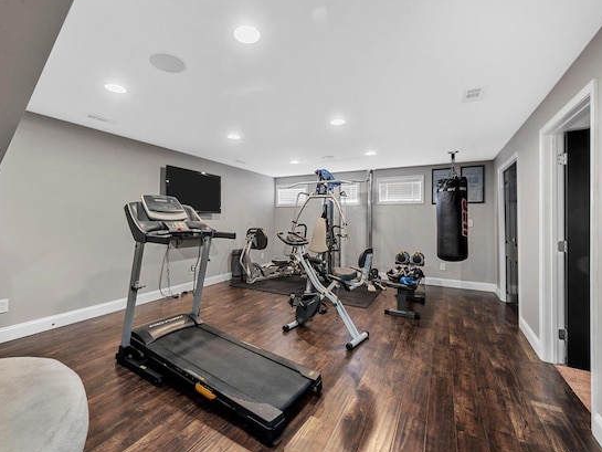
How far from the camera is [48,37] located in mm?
981

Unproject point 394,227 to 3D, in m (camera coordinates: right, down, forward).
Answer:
(1.93, 0.02, 5.89)

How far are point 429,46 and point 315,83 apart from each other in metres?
0.82

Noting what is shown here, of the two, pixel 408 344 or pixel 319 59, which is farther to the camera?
pixel 408 344

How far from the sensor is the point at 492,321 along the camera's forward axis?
3.66 metres

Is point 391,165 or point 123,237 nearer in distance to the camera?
point 123,237

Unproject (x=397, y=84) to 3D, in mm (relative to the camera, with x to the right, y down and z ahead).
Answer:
(761, -1142, 2259)

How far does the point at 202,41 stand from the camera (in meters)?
1.65

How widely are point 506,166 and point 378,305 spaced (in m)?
2.70

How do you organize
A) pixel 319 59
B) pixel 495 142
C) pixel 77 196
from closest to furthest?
pixel 319 59
pixel 77 196
pixel 495 142

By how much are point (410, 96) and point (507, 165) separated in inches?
97.6

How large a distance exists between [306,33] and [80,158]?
10.4ft

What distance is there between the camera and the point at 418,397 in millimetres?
2072

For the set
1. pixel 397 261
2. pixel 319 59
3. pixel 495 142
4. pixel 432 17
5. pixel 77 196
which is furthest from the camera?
pixel 397 261

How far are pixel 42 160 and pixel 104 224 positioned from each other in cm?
97

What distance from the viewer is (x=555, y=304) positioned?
259 cm

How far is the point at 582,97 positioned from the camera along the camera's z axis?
1.90 m

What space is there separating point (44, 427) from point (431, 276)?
5.83 m

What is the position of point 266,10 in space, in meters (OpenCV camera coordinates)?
(-0.19, -1.13, 1.41)

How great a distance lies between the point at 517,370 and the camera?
8.12 feet

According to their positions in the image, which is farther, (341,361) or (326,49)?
(341,361)

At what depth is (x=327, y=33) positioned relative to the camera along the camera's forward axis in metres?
1.62

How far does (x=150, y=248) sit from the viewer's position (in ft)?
13.1
